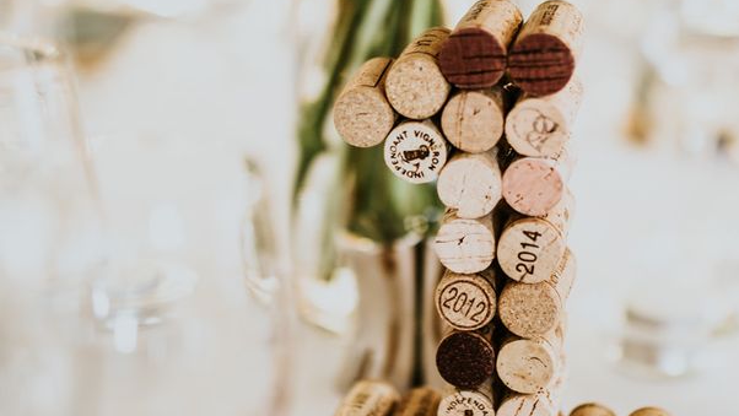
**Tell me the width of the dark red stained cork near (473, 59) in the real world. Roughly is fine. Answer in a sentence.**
The dark red stained cork near (473, 59) is approximately 0.02 metres in width.

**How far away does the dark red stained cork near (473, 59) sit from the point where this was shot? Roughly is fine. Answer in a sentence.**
The depth of the dark red stained cork near (473, 59) is 0.66 metres.

